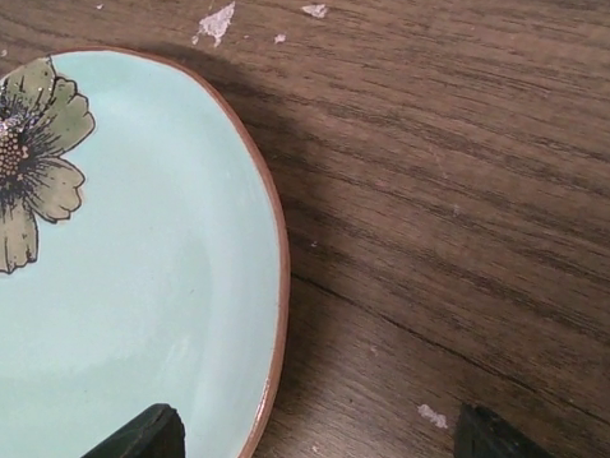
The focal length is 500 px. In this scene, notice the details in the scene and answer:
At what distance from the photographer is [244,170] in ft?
0.52

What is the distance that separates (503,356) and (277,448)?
77 mm

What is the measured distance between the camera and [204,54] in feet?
0.67

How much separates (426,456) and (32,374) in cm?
15.2

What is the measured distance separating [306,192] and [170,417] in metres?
0.10

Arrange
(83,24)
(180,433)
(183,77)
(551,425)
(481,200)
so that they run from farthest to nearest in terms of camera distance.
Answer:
(83,24) → (183,77) → (481,200) → (551,425) → (180,433)

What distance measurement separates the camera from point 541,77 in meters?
0.15

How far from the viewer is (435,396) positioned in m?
0.14

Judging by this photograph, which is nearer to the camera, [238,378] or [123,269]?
[238,378]

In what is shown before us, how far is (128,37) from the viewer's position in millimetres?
222

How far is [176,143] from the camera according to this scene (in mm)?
184

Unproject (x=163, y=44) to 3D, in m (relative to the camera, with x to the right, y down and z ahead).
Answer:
(-0.059, -0.078, 0.214)

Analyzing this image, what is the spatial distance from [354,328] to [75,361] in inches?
4.27

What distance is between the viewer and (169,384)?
17.0 centimetres

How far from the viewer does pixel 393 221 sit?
0.16 m

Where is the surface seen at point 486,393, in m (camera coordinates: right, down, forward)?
(0.052, 0.047, 0.140)

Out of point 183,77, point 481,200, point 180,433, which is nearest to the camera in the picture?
point 180,433

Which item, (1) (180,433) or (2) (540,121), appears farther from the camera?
(2) (540,121)

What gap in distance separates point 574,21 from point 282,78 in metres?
0.10

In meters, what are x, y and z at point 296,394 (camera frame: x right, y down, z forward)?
(-0.003, 0.054, 0.160)

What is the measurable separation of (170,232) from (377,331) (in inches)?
3.24

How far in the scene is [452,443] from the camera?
0.14m

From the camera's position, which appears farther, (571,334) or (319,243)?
(319,243)
